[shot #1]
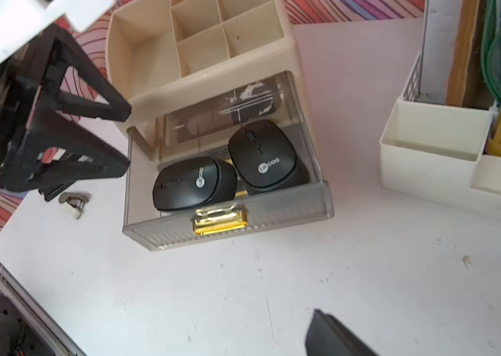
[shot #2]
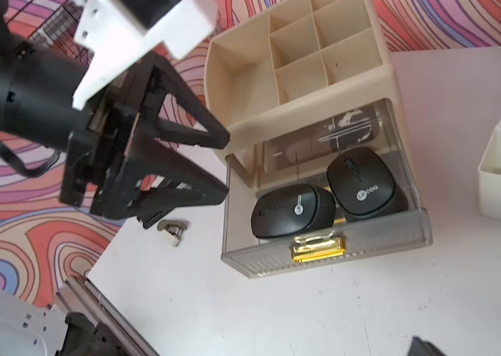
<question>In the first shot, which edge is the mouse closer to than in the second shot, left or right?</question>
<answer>left</answer>
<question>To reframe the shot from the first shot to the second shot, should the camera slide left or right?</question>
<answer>left</answer>
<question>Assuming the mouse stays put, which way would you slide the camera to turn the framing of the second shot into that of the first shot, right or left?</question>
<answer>right</answer>
